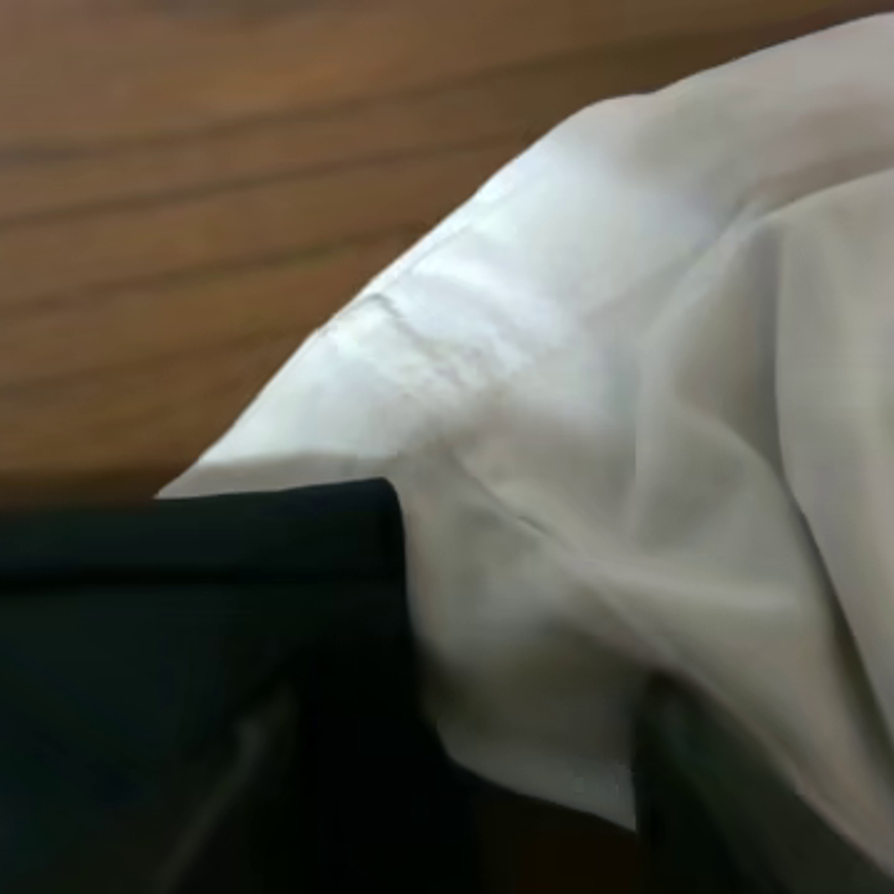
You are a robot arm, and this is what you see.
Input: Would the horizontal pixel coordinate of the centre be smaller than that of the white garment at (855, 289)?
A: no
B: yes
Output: B
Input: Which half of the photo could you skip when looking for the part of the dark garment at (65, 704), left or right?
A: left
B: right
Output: B
